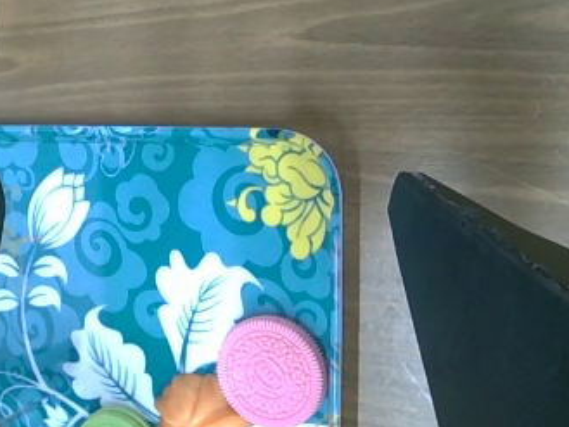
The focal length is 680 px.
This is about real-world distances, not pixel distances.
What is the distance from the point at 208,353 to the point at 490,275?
196 mm

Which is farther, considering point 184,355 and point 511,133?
point 184,355

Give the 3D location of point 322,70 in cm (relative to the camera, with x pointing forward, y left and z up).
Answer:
(25.9, -1.4, 5.5)

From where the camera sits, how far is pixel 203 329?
28.7 centimetres

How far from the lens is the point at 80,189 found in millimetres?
302

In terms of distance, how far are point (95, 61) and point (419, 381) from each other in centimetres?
18.9

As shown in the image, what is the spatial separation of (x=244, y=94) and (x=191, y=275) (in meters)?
0.079

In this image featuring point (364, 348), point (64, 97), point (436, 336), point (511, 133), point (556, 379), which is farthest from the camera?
point (64, 97)

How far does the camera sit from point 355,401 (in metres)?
0.271

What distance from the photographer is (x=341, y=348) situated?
0.880 feet

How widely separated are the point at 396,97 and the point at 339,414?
0.121 metres

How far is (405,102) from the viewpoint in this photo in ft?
0.818

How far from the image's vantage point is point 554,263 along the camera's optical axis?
0.099m

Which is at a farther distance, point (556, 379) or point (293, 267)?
point (293, 267)

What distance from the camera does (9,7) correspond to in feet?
1.013

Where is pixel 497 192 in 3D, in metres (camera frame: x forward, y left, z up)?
(0.243, -0.072, 0.008)

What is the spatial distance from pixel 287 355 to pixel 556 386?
0.600 feet

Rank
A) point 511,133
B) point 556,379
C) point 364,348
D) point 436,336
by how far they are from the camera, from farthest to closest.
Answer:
point 364,348, point 511,133, point 436,336, point 556,379

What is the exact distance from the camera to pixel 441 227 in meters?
0.132

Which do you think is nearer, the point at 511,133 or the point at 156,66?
the point at 511,133

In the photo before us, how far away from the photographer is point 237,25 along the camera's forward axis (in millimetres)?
268

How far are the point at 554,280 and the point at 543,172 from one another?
155 millimetres

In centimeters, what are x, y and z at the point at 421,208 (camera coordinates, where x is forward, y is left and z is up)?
(14.1, -2.7, 0.1)
